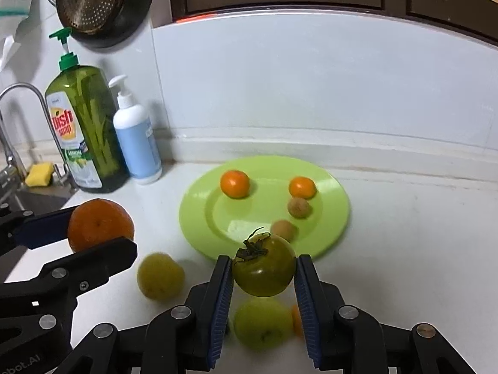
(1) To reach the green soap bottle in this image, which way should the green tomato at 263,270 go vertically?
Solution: Up
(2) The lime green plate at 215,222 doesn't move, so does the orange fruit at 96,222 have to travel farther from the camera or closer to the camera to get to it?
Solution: Farther
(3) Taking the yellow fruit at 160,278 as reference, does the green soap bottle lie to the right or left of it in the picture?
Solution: Left
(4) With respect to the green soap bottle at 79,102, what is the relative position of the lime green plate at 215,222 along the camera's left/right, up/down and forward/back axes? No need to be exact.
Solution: Right 213 mm, then down 172 mm, then forward 24 mm
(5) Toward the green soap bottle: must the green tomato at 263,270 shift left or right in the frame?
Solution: Left
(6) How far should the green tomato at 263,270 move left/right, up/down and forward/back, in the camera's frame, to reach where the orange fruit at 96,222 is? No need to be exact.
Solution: Left 88 mm, then up 17 mm, then forward 13 mm
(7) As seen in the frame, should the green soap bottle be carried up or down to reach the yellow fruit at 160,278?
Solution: Down
